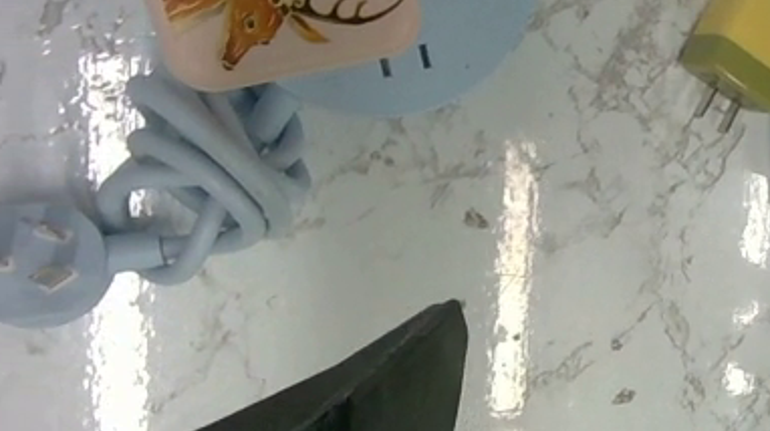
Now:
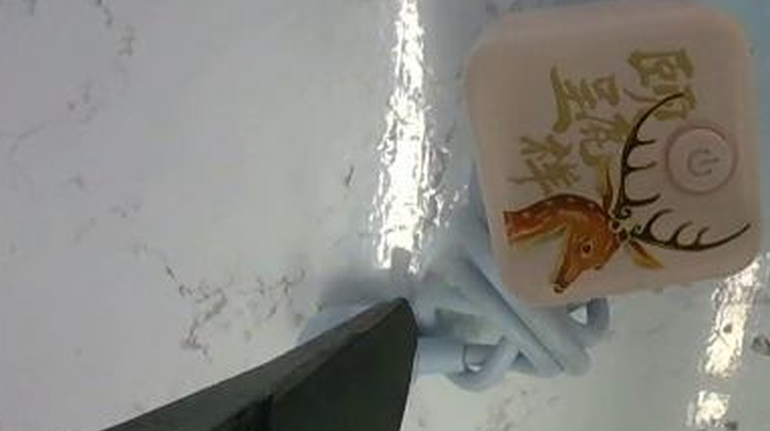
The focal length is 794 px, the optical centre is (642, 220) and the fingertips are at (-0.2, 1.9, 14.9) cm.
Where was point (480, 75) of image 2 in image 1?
out of view
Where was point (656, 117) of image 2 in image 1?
out of view
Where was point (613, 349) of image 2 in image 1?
[328, 234]
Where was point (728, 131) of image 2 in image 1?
out of view
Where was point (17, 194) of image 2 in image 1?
out of view
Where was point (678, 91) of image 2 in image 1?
out of view
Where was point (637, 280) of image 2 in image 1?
[306, 57]
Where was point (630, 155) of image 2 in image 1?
out of view
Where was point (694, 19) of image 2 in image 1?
out of view
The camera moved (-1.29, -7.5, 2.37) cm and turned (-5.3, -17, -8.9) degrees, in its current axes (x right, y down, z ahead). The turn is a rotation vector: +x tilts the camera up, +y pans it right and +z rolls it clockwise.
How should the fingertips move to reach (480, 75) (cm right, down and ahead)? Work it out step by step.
In image 1: out of view, so can't triangulate
Depth by eye ≈ 15.0 cm
Right of the camera = (x − centre x) × depth / focal length = (480 − 642) × 15.0 / 794 = -3.1 cm
Down from the camera = (y − centre y) × depth / focal length = (75 − 220) × 15.0 / 794 = -2.7 cm
From the fingertips = (right, down, depth) − fingertips = (-3.1, -2.7, 15.0) − (-0.2, 1.9, 14.9) = (-2.9, -4.6, 0.1) cm
Would closing now pinch that exact spot? no
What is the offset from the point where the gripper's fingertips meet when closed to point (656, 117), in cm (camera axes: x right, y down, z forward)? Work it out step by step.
In image 1: out of view, so can't triangulate
Depth by eye ≈ 15.4 cm
Right of the camera = (x − centre x) × depth / focal length = (656 − 642) × 15.4 / 794 = 0.3 cm
Down from the camera = (y − centre y) × depth / focal length = (117 − 220) × 15.4 / 794 = -2.0 cm
From the fingertips = (right, down, depth) − fingertips = (0.3, -2.0, 15.4) − (-0.2, 1.9, 14.9) = (0.5, -3.9, 0.5) cm
Would closing now pinch that exact spot? no
